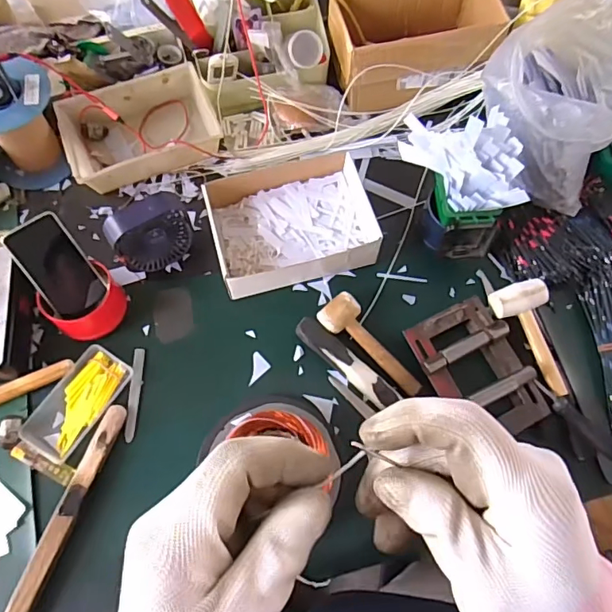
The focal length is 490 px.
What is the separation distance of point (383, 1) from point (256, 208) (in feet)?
1.47

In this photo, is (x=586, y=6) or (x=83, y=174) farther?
(x=83, y=174)

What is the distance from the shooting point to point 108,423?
68.9 centimetres

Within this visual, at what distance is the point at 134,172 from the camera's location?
0.83 meters

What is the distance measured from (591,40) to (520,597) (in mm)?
780

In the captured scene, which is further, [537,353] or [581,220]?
[581,220]

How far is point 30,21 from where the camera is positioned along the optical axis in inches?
38.73

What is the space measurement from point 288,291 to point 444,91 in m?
0.46

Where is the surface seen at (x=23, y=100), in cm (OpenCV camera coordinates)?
(-42.5, -31.0, 74.2)

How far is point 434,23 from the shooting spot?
0.92m

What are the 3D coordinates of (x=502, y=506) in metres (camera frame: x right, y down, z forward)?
(0.078, 0.079, 0.195)

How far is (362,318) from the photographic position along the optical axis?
76.4 centimetres

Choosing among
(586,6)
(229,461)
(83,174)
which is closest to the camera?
(229,461)

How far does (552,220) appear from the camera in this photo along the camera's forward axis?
0.79m

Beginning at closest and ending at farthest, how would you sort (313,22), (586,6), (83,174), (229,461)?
(229,461), (586,6), (83,174), (313,22)

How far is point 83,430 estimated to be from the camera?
2.273 ft

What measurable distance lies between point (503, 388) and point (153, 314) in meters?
0.53

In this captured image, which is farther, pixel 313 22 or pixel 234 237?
pixel 313 22

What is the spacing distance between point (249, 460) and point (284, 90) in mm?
802

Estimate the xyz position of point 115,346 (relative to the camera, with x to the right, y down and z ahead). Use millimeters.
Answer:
(-282, 60, 738)

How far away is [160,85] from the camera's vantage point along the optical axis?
864 mm

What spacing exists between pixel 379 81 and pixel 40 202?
621 mm

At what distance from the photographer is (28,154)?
0.83m
